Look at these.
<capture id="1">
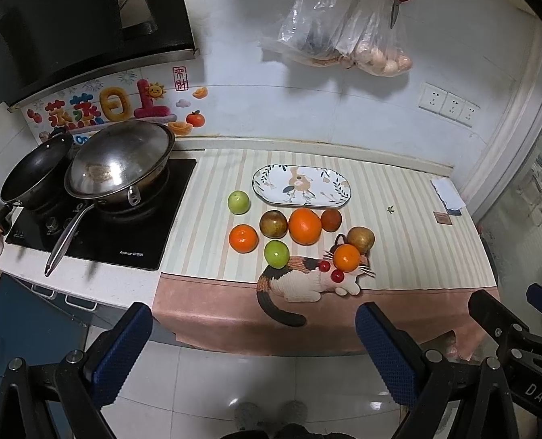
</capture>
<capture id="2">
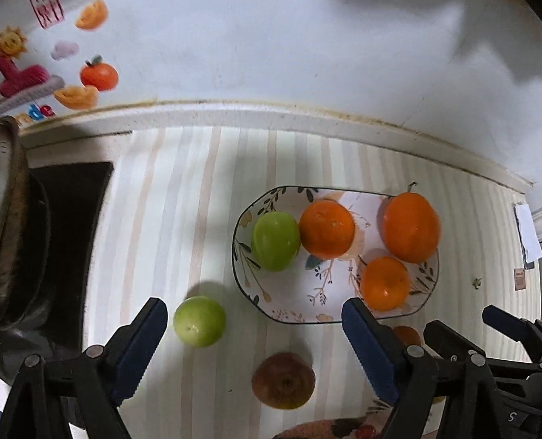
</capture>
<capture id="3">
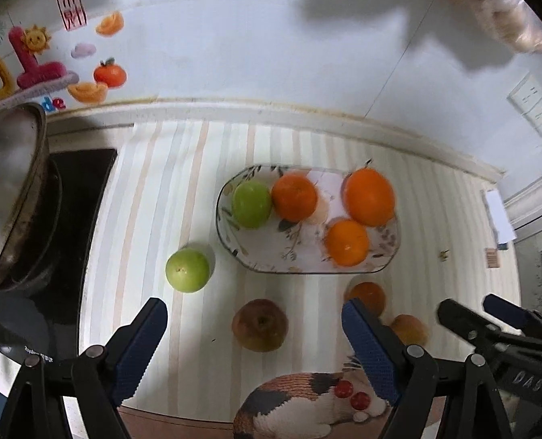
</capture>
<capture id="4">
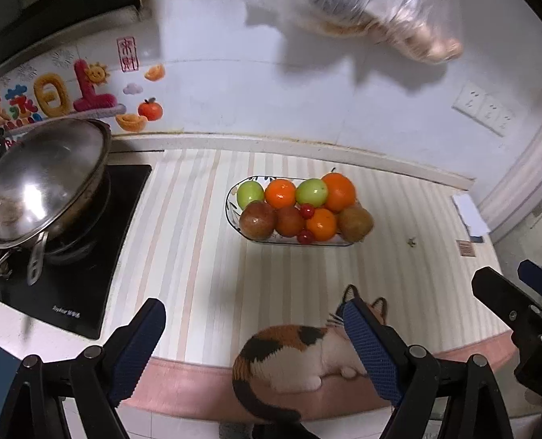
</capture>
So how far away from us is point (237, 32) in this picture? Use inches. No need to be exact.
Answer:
14 inches
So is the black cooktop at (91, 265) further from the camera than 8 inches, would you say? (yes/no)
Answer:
Yes
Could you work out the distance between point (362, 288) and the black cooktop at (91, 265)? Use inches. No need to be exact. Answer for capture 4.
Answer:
20 inches
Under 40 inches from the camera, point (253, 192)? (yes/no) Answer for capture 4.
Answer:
Yes
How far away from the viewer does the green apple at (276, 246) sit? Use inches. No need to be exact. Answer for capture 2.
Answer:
10 inches
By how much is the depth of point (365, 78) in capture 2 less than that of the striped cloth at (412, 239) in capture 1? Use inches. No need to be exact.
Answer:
11 inches
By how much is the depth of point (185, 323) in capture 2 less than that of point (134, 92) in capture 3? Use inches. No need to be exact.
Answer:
5 inches
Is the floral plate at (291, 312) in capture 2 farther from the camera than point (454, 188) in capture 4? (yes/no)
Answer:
No
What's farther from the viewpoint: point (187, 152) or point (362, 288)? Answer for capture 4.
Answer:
Point (187, 152)
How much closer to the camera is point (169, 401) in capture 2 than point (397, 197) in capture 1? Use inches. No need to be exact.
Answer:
16 inches
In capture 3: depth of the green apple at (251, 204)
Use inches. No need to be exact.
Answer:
12 inches
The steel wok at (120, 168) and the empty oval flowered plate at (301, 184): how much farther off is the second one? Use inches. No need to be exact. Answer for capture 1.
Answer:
7 inches
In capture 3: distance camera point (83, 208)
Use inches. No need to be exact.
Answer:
12 inches
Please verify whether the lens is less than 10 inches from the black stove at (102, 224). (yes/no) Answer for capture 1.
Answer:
No
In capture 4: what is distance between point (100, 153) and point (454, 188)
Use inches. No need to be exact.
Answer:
38 inches
